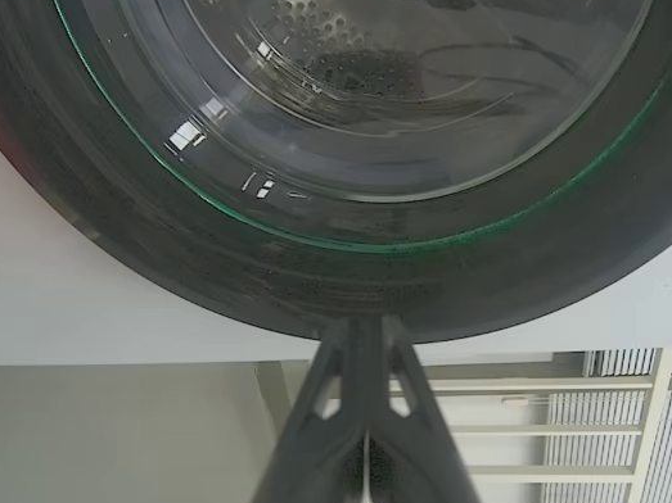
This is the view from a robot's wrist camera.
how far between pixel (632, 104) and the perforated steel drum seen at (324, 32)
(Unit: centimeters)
~18.7 cm
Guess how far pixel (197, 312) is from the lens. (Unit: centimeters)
~49.4 cm
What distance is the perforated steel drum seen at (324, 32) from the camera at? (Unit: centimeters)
~38.1 cm
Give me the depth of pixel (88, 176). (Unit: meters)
~0.389 m
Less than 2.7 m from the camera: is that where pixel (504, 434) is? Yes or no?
yes
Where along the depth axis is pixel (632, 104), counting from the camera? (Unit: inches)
~13.7 in
